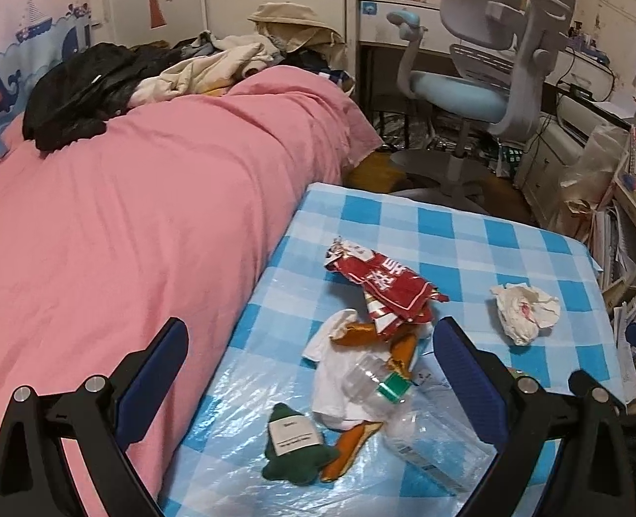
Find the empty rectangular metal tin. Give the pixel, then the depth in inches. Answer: I don't see the empty rectangular metal tin anywhere in the frame.
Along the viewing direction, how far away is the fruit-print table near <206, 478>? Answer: I can't find the fruit-print table in this picture.
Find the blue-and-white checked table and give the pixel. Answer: <459, 231>
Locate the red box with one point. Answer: I don't see any red box in this image.
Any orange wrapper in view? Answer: Yep.
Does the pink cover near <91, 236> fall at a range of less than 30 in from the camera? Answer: Yep.
